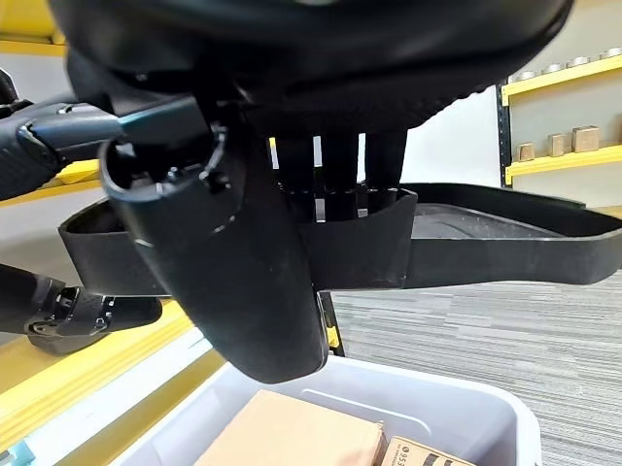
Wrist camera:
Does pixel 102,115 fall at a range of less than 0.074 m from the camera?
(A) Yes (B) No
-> B
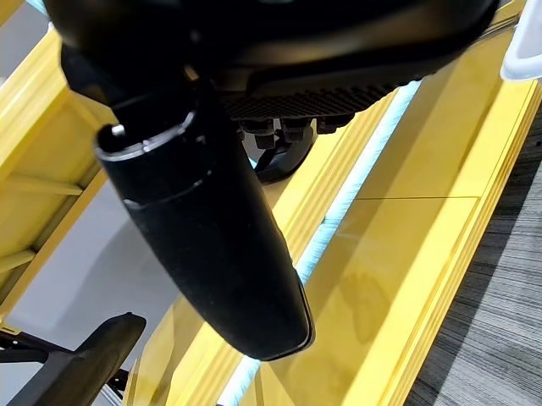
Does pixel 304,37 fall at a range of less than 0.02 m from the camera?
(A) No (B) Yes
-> A
